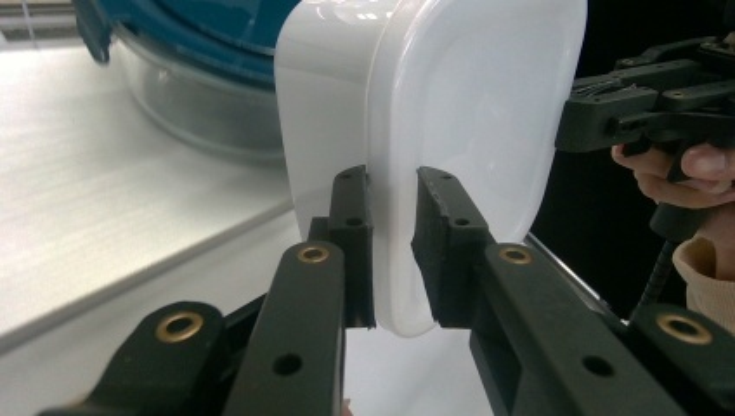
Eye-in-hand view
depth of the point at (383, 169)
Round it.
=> Around 11 cm.
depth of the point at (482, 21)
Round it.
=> Around 12 cm.
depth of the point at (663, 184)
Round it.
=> Around 21 cm.
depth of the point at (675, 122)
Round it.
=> Around 16 cm.
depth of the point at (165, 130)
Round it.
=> Around 21 cm.
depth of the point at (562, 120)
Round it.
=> Around 18 cm.
